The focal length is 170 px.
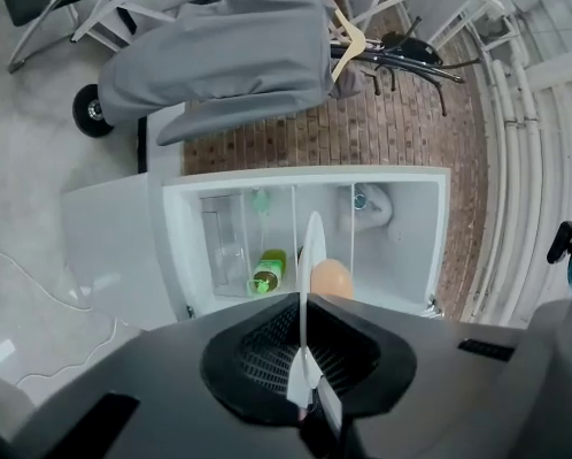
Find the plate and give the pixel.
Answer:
[314,242]

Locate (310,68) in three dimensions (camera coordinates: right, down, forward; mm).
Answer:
(61, -469, 378)

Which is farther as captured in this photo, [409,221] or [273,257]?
[273,257]

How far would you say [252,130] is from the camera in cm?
86.1

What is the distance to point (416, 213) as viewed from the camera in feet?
1.562

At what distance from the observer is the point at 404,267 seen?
56.3 centimetres

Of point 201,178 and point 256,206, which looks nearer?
point 201,178

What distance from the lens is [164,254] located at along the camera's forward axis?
0.443 metres

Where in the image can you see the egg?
(332,278)

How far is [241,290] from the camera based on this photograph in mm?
640

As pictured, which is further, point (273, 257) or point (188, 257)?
point (273, 257)

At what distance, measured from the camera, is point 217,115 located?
46.0cm

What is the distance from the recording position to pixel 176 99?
44.4 cm

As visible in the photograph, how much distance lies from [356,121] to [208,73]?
772 mm

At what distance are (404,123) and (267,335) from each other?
1.196 metres

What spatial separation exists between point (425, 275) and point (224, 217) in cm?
70.4

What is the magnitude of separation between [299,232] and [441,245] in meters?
0.613

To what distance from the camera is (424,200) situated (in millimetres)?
431

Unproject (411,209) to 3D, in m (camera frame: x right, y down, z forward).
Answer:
(0.426, -0.058, 0.497)
